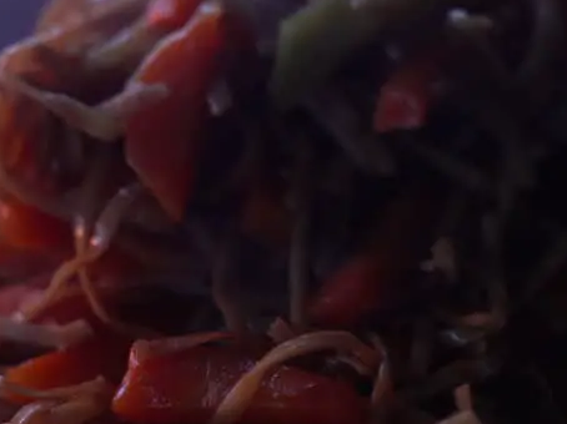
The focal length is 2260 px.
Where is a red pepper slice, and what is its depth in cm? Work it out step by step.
Position in the image: (210, 384)
Opposite edges: (120, 384), (367, 407)
Size in pixels = √((367 − 120)² + (407 − 384)²) = 248 px
Real size ≈ 4.2 cm
Depth = focal length × real size / size in pixels = 2260 × 4.2 / 248 = 38.3 cm
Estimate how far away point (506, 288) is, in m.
0.409
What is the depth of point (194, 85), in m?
0.408
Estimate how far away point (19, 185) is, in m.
0.414
